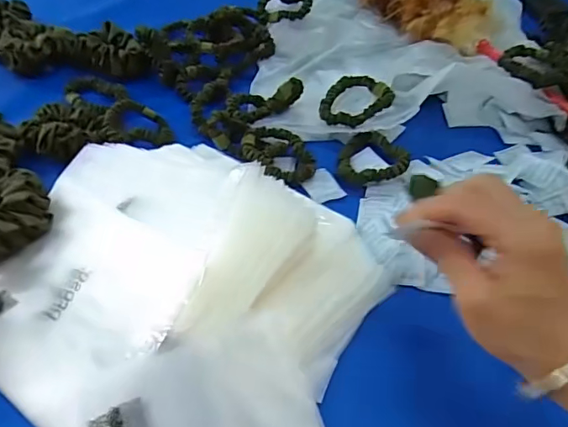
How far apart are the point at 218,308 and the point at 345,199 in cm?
18.4

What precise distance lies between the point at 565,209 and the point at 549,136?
0.122 metres

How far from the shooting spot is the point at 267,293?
35.1 centimetres

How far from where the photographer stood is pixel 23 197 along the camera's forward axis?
39.0 cm

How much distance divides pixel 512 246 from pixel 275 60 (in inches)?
17.60

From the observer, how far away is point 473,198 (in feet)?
0.855

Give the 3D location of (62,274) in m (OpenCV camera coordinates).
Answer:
(-0.172, 0.047, 0.383)

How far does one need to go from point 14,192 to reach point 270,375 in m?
0.252

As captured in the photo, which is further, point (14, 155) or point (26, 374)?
point (14, 155)

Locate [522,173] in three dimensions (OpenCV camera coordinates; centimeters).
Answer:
(24.3, -4.1, 50.2)

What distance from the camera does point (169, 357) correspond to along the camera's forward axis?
0.322 metres

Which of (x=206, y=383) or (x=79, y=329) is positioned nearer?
(x=206, y=383)

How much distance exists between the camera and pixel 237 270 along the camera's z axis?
353 mm

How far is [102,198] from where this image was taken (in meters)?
0.422

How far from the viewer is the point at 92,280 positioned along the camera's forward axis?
1.229ft

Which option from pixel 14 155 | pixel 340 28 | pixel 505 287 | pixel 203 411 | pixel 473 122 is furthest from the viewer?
pixel 340 28

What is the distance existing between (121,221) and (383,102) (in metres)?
0.285

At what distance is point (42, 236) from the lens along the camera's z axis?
0.414 metres

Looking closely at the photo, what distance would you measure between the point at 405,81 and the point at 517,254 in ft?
1.175

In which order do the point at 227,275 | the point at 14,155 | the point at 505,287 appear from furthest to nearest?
the point at 14,155
the point at 227,275
the point at 505,287

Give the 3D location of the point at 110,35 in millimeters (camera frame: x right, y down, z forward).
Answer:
(-224, -230, 637)

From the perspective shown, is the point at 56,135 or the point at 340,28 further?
the point at 340,28

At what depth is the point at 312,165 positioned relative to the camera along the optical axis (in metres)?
0.480
